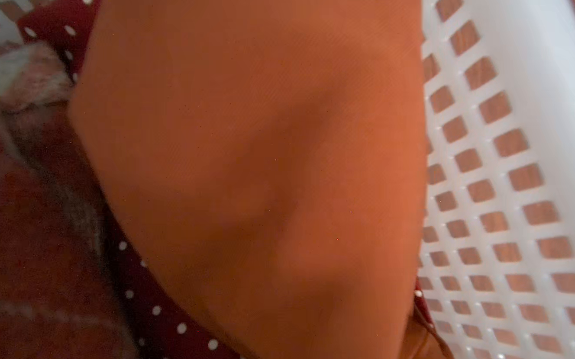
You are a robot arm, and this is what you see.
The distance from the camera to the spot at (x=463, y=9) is 3 inches.
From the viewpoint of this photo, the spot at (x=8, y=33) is 5 inches away.
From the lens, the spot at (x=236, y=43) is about 3 inches away.
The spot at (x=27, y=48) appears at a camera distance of 5 inches.
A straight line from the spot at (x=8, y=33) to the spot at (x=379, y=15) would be 6 inches long.
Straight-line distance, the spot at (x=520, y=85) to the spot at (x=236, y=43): 3 inches.
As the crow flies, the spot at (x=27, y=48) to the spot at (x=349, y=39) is 5 inches.
